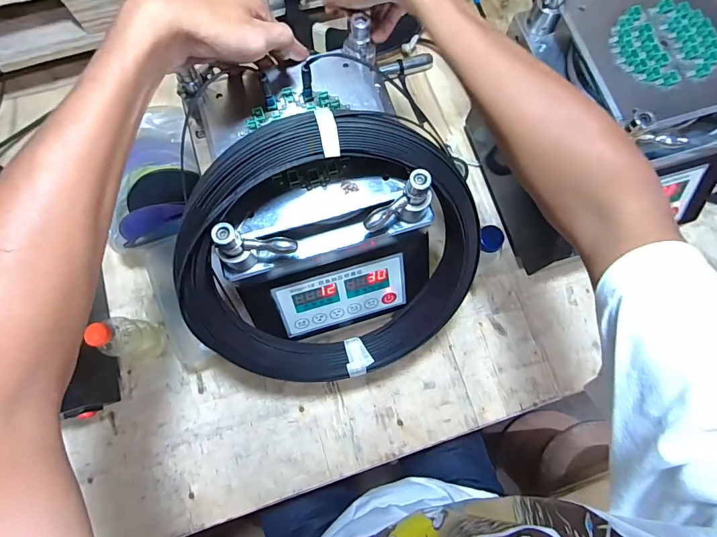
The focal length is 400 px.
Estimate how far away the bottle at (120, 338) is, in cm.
53.5
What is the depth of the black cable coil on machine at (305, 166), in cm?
40.8
